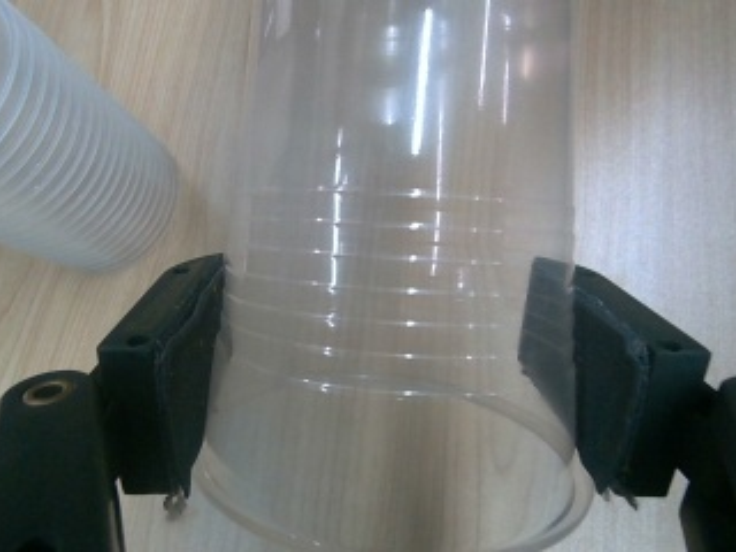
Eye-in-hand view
The spot at pixel x=24, y=192 is how far from the camera? Roughly is fine. 0.15 metres
The spot at pixel x=599, y=54 is how far from the camera? Roughly is fine. 0.21 metres
The spot at pixel x=28, y=228 is how far from the camera? Roughly is fine. 0.16 metres
The spot at pixel x=640, y=468 is how far from the camera? Roughly is fine. 0.08 metres
The spot at pixel x=734, y=249 is how far from the camera? Roughly is fine. 0.18 metres
The spot at pixel x=576, y=118 is how far from the camera? Roughly is fine. 0.20 metres
